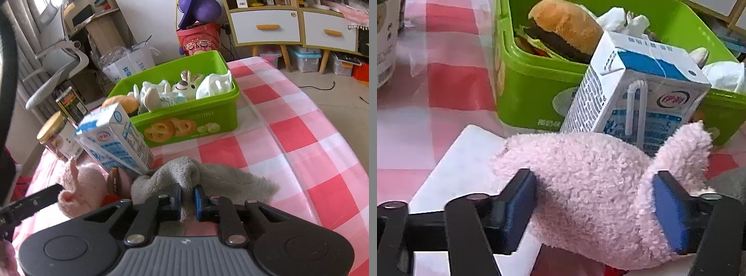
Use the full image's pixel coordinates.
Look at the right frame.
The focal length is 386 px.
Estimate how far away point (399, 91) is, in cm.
26.9
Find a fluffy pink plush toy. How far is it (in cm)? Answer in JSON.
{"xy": [598, 187], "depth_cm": 12.7}
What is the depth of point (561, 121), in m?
0.291
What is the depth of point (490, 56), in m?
0.349
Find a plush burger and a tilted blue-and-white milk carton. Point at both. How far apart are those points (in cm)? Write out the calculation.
Plush burger: pixel (565, 25), depth ~ 28.6 cm
Tilted blue-and-white milk carton: pixel (639, 99), depth ~ 21.9 cm
Difference in the image plane ~ 7.3 cm
Depth difference = 28.6 - 21.9 = 6.7 cm
Distance = sqrt(difference in the image plane**2 + depth difference**2) = sqrt(7.3**2 + 6.7**2) = 9.9 cm
